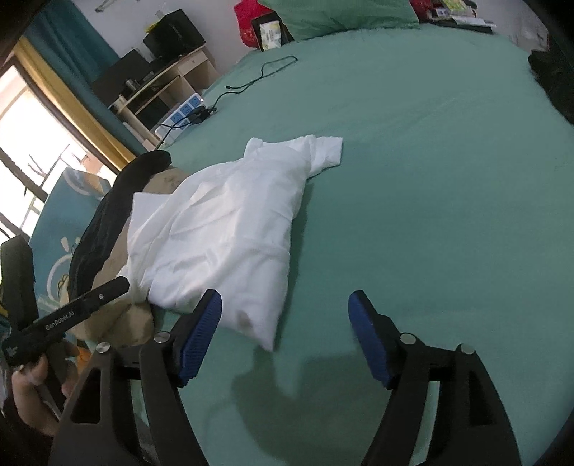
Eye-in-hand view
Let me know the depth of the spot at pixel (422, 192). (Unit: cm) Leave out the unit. 17.4
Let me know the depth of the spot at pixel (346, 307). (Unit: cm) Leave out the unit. 15.8
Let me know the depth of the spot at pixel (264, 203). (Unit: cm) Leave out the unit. 16.6
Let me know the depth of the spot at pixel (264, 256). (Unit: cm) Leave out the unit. 15.5
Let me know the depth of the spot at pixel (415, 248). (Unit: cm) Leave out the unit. 15.5
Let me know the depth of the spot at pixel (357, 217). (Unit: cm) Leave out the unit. 19.1
